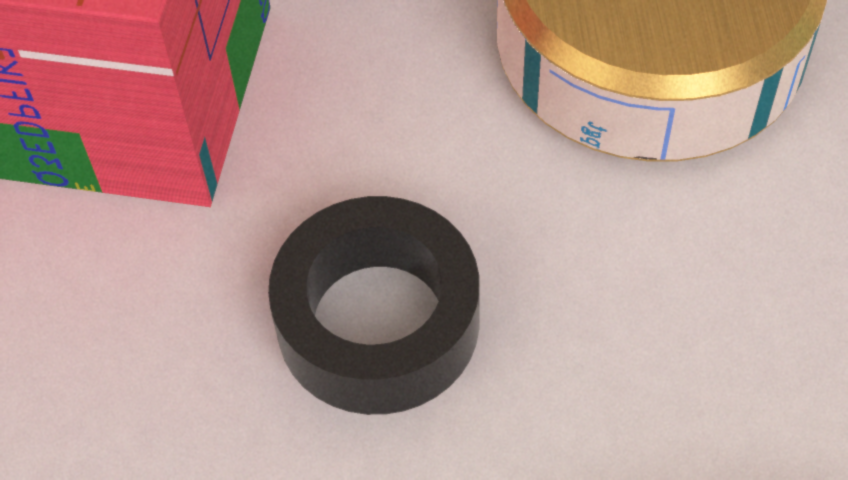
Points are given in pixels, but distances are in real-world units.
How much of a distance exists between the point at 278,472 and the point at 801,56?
0.17 meters

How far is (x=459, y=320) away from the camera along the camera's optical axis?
1.098 ft

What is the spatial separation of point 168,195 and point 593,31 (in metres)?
0.12

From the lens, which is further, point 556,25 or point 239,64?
point 239,64

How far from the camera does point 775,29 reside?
357 millimetres

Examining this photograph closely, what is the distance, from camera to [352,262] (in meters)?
0.36

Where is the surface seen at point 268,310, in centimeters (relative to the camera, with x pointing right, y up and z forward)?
(-3.9, -1.8, 35.9)

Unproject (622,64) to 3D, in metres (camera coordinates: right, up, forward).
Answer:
(0.049, 0.043, 0.353)

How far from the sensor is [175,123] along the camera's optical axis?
0.34m

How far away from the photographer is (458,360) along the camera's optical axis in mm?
341

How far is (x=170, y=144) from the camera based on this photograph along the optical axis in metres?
0.35

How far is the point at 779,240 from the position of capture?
0.37 metres

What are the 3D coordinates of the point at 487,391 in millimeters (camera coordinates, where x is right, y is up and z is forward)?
(15, -36, 346)

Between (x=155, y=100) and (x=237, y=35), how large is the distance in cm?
4.8

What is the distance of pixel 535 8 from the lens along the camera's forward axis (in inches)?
14.28

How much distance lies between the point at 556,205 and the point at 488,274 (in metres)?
0.03

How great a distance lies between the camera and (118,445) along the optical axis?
1.120 ft

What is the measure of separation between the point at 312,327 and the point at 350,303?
0.03 meters

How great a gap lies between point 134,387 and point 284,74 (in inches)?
3.95
